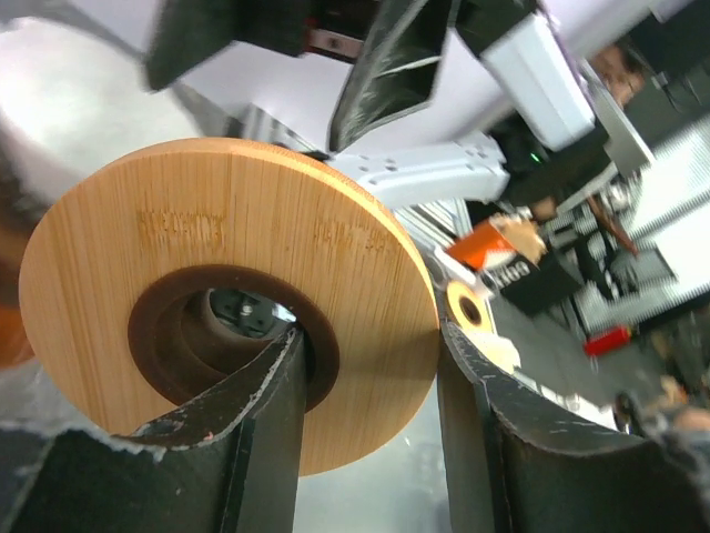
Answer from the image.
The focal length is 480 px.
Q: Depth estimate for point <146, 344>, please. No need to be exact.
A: 13 cm.
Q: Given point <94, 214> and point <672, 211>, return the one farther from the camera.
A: Point <672, 211>.
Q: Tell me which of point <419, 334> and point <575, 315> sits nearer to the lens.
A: Point <419, 334>.
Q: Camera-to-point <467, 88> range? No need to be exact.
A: 75 cm.
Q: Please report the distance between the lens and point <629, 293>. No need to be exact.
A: 370 cm.
